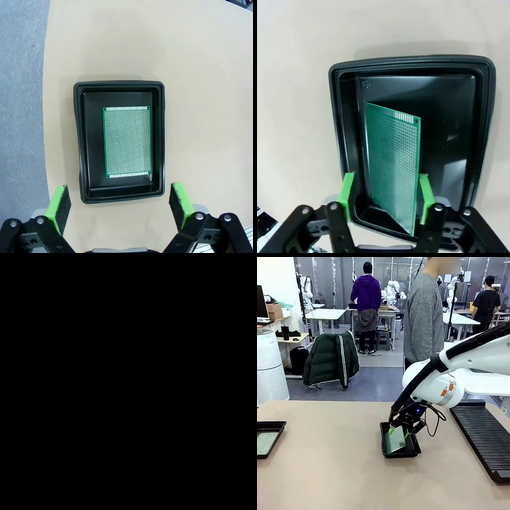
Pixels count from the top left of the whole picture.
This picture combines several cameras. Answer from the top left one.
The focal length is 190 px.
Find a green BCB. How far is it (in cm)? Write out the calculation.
Pixel: (127, 142)
Opposite edges: (126, 107), (129, 176)
Size in pixels = sqrt((129 - 126)^2 + (176 - 107)^2) = 69 px
Actual size ≈ 11.9 cm
Distance = focal length * actual size / size in pixels = 190 * 11.9 / 69 = 32.8 cm
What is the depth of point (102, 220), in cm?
32.6
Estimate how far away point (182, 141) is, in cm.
33.8
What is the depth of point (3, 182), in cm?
112.1
